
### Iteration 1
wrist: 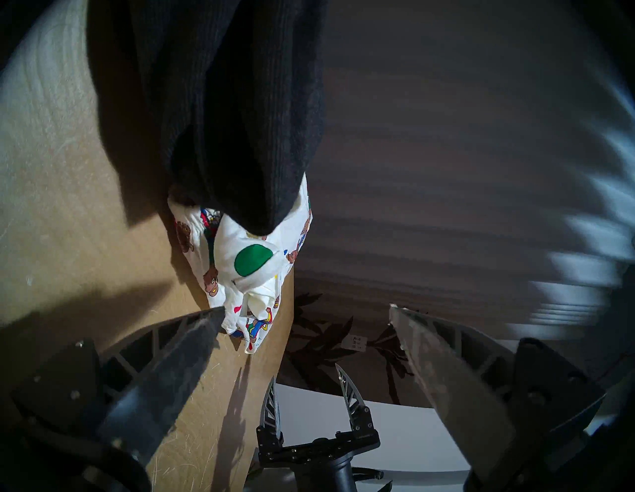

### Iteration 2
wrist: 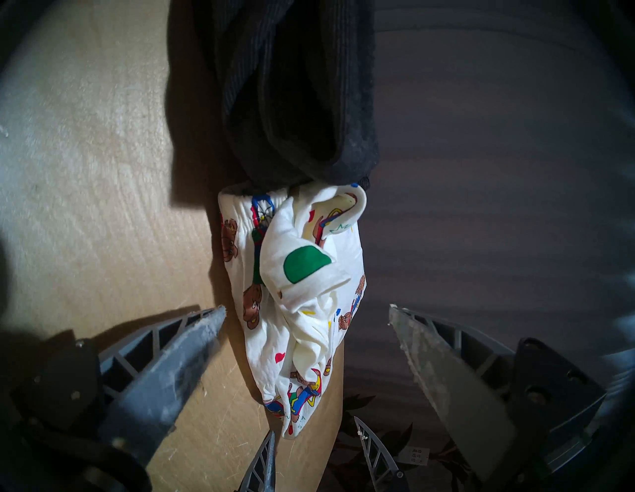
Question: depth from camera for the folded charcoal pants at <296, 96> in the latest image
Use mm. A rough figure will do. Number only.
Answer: 88

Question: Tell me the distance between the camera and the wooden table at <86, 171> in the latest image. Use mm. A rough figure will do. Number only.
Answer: 72


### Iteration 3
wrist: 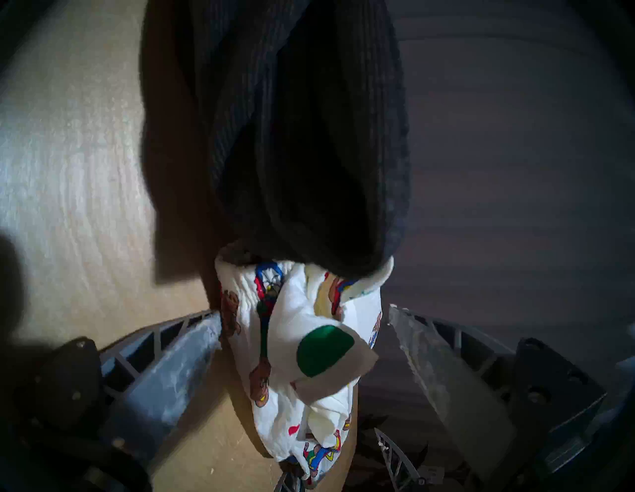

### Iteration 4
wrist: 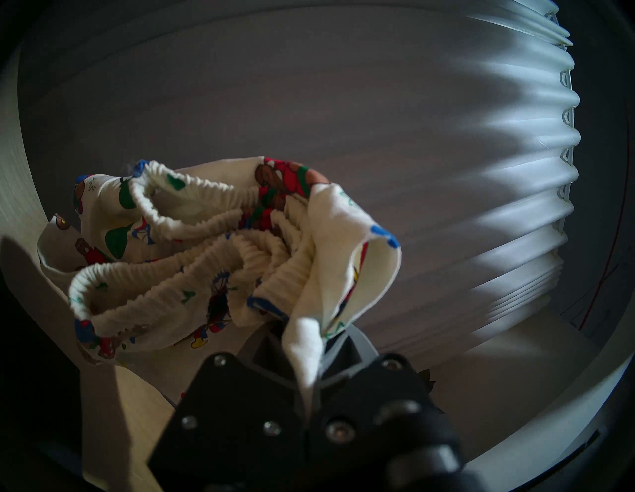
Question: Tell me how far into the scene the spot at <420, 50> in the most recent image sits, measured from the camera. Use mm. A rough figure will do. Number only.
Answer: 712

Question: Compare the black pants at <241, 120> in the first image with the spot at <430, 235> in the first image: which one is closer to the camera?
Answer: black pants at <241, 120> in the first image


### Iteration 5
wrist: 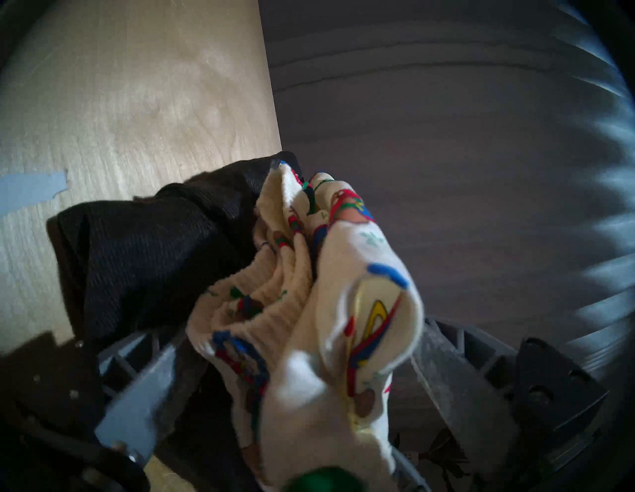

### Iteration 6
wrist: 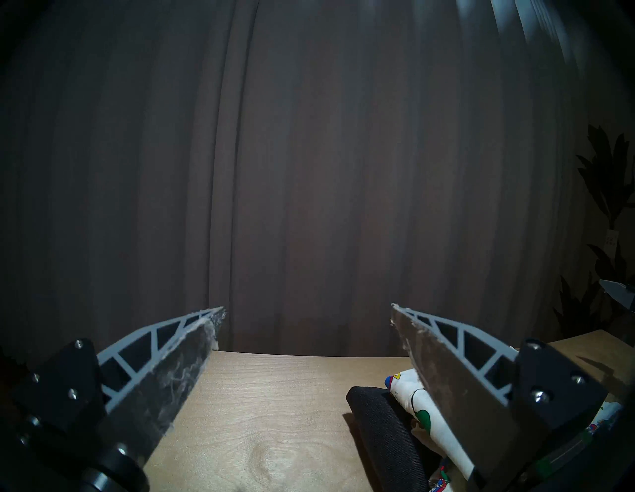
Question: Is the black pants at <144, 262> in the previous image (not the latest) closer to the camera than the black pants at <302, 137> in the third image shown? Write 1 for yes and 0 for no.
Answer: 0

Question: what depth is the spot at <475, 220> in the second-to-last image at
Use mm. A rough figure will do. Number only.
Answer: 868

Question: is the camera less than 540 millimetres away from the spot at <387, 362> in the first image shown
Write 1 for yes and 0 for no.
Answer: 0

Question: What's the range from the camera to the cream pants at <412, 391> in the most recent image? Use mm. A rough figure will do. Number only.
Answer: 200

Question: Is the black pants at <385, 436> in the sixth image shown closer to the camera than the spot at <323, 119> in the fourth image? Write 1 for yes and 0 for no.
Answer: 1

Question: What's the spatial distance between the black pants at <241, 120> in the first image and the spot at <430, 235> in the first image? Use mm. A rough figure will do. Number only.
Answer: 1118

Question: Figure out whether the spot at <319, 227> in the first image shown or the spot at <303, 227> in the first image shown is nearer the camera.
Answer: spot at <303, 227> in the first image shown

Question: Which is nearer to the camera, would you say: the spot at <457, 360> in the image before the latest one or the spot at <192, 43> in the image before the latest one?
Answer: spot at <457, 360> in the image before the latest one

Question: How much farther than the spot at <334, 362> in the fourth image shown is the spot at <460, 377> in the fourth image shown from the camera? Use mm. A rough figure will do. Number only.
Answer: 1260

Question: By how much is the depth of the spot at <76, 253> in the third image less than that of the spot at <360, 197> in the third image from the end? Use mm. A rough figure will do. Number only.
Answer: 816

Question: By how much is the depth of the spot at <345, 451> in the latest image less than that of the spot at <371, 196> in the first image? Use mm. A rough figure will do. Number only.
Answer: 776

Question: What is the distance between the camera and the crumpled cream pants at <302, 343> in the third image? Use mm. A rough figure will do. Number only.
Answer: 94

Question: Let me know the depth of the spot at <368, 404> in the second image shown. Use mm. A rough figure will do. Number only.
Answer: 1141

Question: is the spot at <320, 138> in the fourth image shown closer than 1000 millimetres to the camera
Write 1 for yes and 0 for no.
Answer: 1

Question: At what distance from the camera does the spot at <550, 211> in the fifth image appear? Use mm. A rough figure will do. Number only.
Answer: 812

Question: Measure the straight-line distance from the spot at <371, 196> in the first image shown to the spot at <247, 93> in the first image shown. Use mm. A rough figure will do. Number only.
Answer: 970

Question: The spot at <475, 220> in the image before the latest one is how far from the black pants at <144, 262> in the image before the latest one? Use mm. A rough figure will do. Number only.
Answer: 1046

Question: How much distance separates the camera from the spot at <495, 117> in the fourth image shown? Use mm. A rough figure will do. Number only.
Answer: 890

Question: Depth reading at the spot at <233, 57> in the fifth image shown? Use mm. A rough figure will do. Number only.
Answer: 236

